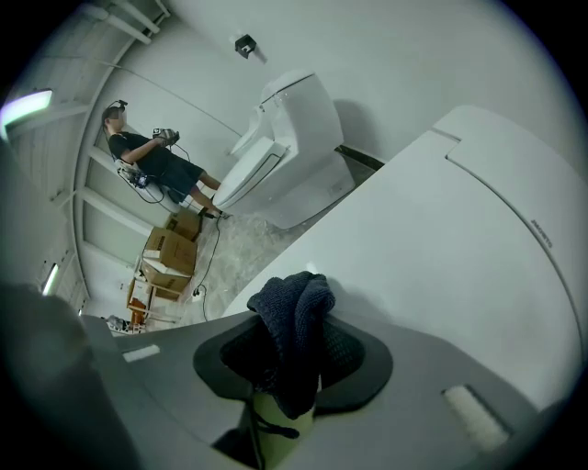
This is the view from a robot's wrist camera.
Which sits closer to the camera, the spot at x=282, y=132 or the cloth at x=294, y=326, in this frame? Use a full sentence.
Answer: Of the spot at x=282, y=132 and the cloth at x=294, y=326, the shallower in depth is the cloth at x=294, y=326.
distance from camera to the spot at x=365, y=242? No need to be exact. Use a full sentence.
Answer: Along the camera's viewing axis, the spot at x=365, y=242 is 12 centimeters out.
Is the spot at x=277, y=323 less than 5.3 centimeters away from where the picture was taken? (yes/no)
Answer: no
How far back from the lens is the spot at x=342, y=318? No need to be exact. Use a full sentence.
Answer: The distance between the lens and the spot at x=342, y=318 is 8 centimeters.
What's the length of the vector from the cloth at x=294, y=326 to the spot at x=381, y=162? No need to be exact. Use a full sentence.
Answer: Going straight from the cloth at x=294, y=326 to the spot at x=381, y=162 covers 84 centimeters.
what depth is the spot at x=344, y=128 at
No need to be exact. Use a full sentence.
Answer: The spot at x=344, y=128 lies at roughly 66 centimeters from the camera.
